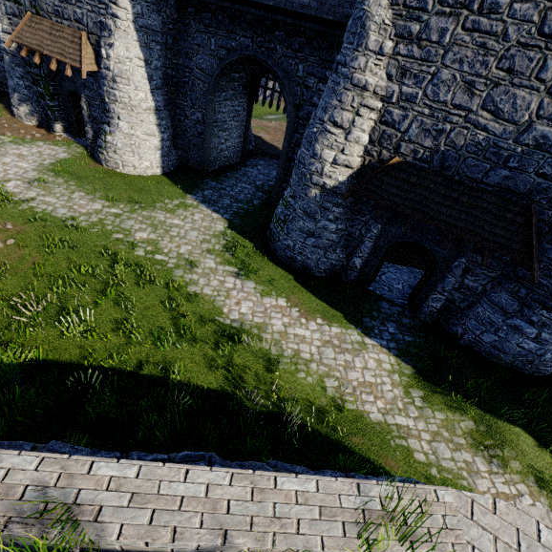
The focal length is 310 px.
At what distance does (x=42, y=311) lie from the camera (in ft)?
28.4

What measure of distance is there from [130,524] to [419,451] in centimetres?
807

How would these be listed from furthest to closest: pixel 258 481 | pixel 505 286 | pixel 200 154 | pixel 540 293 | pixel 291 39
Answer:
pixel 200 154 → pixel 291 39 → pixel 505 286 → pixel 540 293 → pixel 258 481

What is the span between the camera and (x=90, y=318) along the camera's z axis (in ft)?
30.1

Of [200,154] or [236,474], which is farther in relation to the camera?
[200,154]

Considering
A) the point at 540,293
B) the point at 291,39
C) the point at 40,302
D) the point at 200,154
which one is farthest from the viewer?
the point at 200,154

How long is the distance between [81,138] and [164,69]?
750 centimetres

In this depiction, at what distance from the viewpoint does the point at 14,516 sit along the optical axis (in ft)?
6.99

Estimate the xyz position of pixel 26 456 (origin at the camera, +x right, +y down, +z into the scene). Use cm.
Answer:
(-196, 141, 240)

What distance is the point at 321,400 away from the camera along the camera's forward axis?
8.74 meters

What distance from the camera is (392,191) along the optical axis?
33.4ft

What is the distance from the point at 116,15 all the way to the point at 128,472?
689 inches

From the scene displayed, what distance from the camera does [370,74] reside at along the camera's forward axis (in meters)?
9.36

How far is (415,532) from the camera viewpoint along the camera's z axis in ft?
8.46

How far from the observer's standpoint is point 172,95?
55.6ft

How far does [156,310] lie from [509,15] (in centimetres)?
1253

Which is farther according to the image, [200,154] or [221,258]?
[200,154]

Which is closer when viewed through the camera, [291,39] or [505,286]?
[505,286]

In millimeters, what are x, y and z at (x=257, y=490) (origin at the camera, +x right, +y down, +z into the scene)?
(-155, 1778, 2559)

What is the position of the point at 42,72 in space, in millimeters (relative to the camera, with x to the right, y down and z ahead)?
(-13145, -11486, 16889)

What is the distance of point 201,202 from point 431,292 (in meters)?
11.6

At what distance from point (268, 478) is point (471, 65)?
10826 millimetres

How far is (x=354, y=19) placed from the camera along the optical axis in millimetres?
9056
